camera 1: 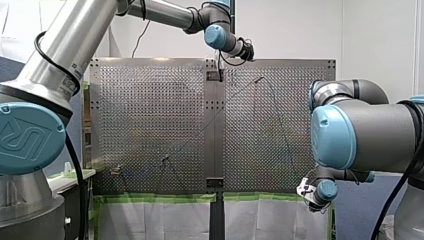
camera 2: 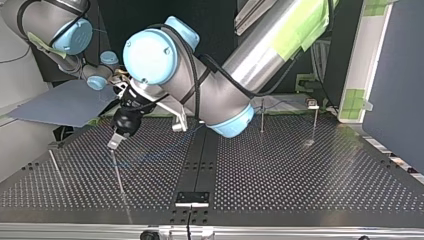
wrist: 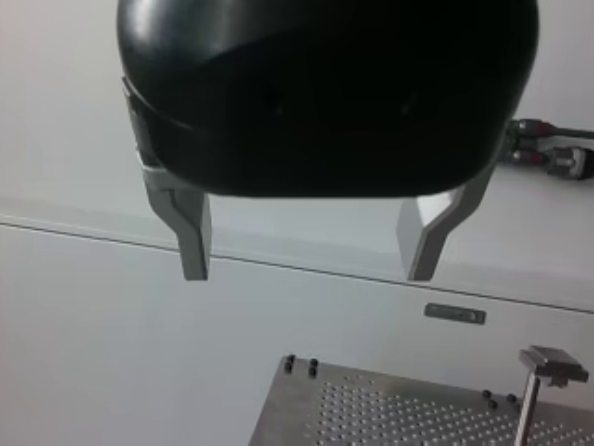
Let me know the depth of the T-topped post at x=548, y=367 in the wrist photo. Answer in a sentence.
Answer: I'd say 50 centimetres.
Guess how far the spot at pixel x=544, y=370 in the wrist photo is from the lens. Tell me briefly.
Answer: 50 centimetres or so.
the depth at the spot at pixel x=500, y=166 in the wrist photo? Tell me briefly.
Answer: Close to 136 centimetres.
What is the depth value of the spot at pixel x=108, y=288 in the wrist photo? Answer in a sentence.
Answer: The spot at pixel x=108, y=288 in the wrist photo sits about 123 centimetres away.
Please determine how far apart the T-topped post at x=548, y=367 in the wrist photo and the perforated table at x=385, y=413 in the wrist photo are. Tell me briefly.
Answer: Best guess: 18 centimetres.
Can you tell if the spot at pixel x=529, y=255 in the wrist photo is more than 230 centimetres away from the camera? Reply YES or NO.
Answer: NO
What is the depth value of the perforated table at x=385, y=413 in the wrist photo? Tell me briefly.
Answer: Close to 61 centimetres.
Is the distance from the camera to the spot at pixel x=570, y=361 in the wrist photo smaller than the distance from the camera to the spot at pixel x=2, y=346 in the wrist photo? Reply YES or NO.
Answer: YES
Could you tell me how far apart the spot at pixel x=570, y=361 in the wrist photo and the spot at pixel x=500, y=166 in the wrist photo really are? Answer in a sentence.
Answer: The distance is about 93 centimetres.
